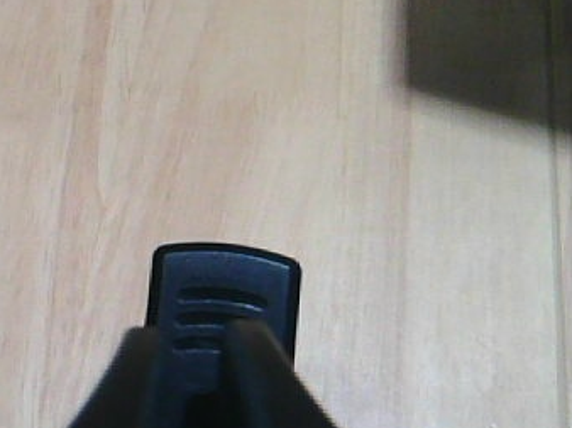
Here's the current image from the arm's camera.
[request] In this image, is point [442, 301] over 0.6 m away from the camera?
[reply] no
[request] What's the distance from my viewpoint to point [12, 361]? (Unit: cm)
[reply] 24.2 cm
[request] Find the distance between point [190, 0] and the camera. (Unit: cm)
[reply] 30.2 cm
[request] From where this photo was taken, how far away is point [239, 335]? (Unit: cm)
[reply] 11.1 cm
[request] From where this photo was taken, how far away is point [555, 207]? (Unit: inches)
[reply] 11.0 in
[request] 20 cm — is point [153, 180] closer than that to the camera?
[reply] no
